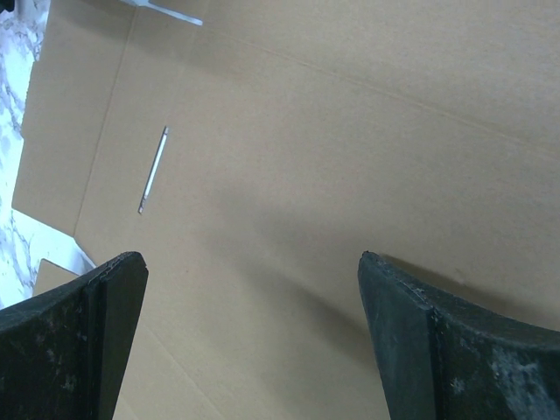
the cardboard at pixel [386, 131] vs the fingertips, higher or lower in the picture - higher
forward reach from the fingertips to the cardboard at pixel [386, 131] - 0.04 m
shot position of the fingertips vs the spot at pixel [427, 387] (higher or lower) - higher
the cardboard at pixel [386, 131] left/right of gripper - right
